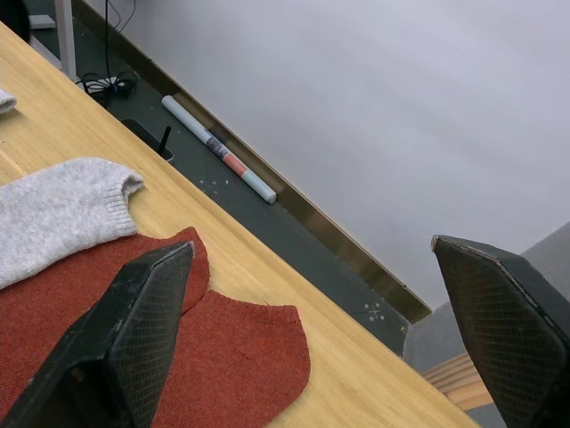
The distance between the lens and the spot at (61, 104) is 35.8 centimetres.
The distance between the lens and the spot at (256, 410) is 23.8 centimetres.
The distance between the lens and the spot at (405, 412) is 27.5 centimetres.
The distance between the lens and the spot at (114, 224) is 28.2 centimetres.
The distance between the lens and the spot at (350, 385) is 27.3 centimetres.
